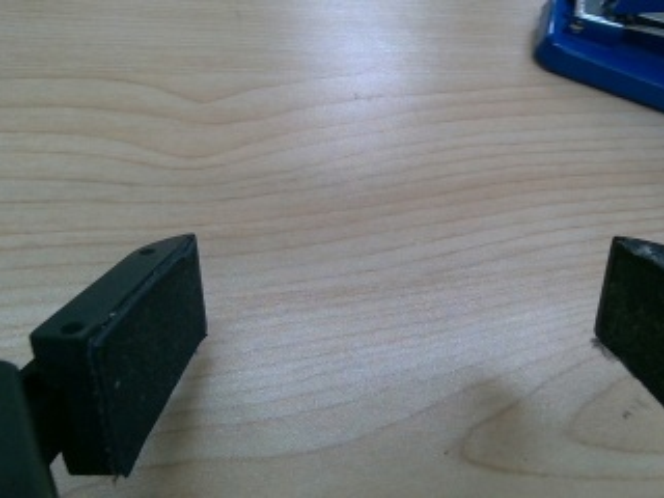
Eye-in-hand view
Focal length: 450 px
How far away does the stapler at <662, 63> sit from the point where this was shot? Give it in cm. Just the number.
17.7
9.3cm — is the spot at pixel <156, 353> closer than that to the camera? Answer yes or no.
Yes.
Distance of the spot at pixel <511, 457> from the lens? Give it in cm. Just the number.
10.0
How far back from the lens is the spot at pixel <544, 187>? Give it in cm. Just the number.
14.6
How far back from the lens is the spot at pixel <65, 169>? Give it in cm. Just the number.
12.9
